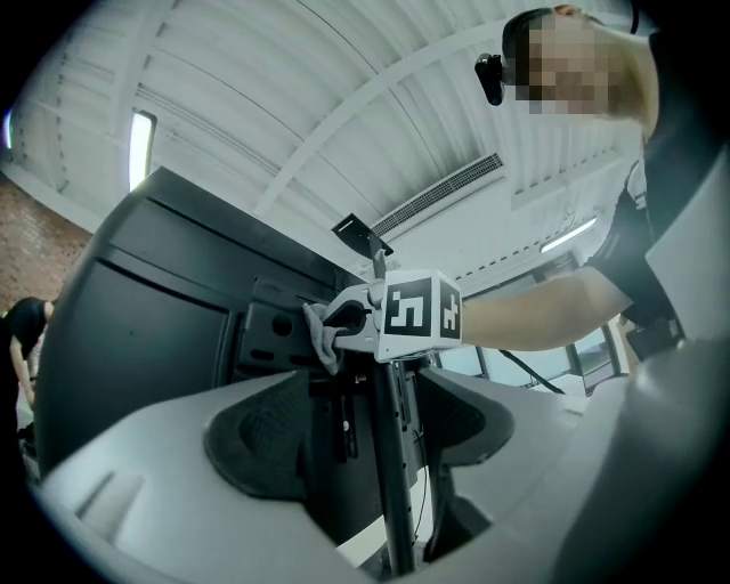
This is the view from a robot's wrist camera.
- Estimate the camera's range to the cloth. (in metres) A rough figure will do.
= 0.2
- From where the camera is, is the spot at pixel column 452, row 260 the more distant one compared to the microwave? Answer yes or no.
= not in view
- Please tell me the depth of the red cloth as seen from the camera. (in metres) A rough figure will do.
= not visible
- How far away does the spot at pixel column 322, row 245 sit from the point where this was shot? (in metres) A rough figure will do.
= 2.2
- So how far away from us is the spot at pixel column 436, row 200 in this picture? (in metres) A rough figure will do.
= 1.4
